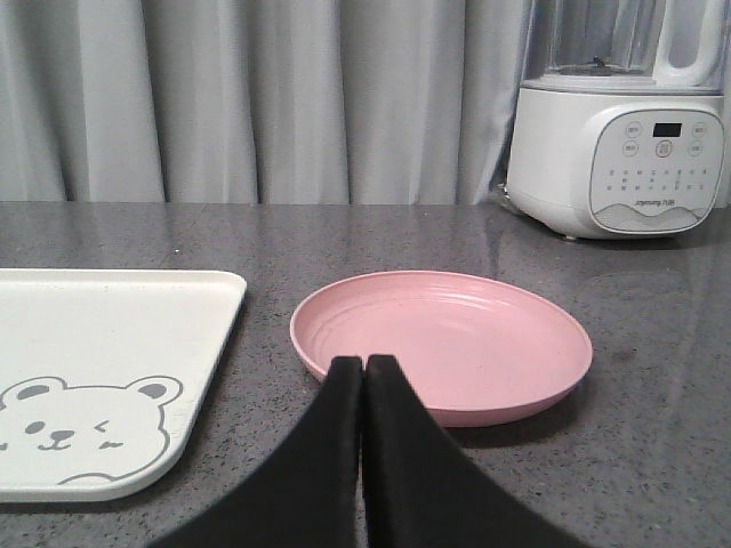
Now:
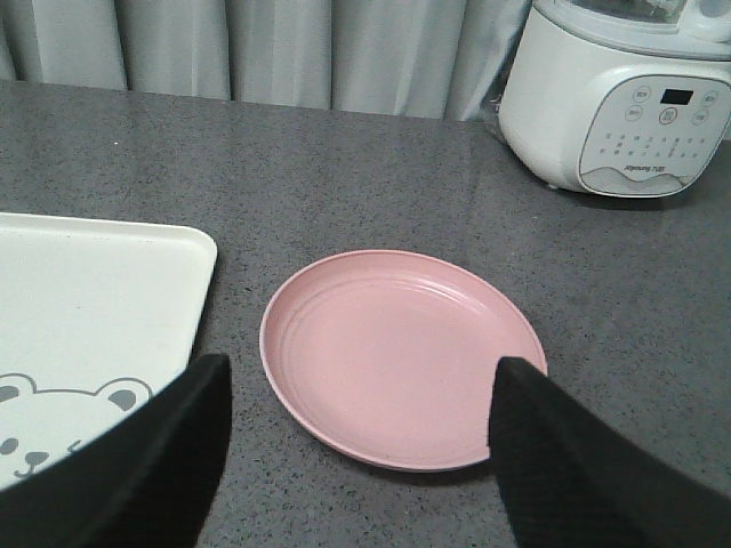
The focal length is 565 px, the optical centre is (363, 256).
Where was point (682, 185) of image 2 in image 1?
[697, 219]
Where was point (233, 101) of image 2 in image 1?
[260, 204]
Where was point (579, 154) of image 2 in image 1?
[588, 194]
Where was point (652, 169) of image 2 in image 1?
[663, 203]
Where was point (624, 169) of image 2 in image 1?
[635, 205]
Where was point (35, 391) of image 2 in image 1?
[66, 387]
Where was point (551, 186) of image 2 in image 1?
[568, 238]
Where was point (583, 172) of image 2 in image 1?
[595, 211]
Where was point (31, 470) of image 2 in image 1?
[56, 444]
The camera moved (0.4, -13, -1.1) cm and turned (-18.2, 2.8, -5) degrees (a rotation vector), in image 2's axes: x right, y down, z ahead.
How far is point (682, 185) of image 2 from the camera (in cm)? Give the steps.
Match in image 1: (697, 219)
Lens distortion: small
Corrected for the turn = (697, 219) rotated by (18.2, -2.8, 5) degrees = (691, 63)
Shift in y = 63 - 185 = -122 px
Pixels from centre = 63 - 256 = -193 px
Depth = (focal length × move down - pixels from centre × move ahead) / shift = (565 × (-13) - (-193) × (-1.1)) / (-122) = (-7345 - 212.3) / (-122) = -7557.3 / (-122) = 61.9 cm
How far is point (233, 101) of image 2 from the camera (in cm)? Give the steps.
Match in image 1: (260, 204)
Lens distortion: small
Corrected for the turn = (260, 204) rotated by (18.2, -2.8, 5) degrees = (234, -2)
Shift in y = -2 - 101 = -103 px
Pixels from centre = -2 - 256 = -258 px
Depth = (focal length × move down - pixels from centre × move ahead) / shift = (565 × (-13) - (-258) × (-1.1)) / (-103) = (-7345 - 283.8) / (-103) = -7628.8 / (-103) = 74.1 cm
